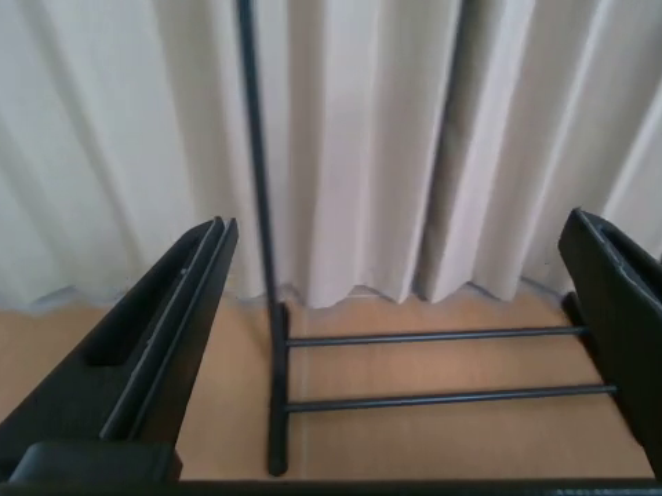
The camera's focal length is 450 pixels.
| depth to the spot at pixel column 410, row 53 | 74.7 cm |
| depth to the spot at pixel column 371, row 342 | 105.9 cm |
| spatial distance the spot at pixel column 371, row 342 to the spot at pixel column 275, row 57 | 64.5 cm |
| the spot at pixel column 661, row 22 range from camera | 72.5 cm |
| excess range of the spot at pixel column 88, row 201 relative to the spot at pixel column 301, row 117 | 14.7 cm |
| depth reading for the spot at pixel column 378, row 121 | 85.6 cm |
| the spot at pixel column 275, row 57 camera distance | 75.9 cm |
